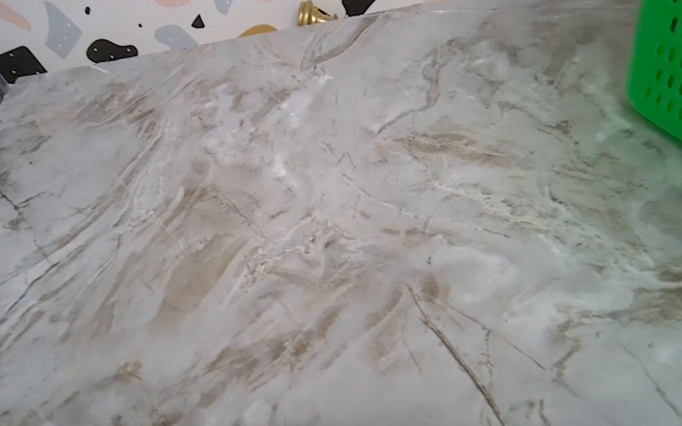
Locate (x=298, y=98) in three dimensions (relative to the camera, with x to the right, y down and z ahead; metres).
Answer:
(-0.033, -0.077, 0.333)

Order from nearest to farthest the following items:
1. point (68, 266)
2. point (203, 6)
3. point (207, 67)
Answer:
point (68, 266) → point (207, 67) → point (203, 6)

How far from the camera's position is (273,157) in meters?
0.288

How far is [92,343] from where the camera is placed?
0.655ft

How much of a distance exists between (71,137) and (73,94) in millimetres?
67

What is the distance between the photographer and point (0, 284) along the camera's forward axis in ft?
0.764

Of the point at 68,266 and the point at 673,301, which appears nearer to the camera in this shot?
the point at 673,301

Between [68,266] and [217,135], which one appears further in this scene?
[217,135]

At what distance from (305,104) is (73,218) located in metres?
0.173

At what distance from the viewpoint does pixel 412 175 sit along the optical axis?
0.263 meters

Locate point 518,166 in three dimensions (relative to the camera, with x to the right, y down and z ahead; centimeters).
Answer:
(9.8, -2.2, 25.9)

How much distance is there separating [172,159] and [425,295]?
19.6 cm

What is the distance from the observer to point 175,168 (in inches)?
11.47

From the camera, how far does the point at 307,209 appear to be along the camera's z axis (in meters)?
0.251

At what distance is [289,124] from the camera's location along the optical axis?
12.28 inches

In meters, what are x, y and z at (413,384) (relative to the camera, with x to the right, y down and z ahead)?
(0.029, 0.067, 0.174)

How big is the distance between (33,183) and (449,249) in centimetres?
28.4

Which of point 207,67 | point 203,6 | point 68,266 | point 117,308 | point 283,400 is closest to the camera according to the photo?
point 283,400

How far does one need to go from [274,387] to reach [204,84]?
26.3 cm

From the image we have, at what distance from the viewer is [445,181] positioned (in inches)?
10.11

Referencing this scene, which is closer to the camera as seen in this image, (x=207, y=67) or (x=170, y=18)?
(x=207, y=67)

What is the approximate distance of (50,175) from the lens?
0.986ft

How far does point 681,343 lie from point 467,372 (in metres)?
0.084
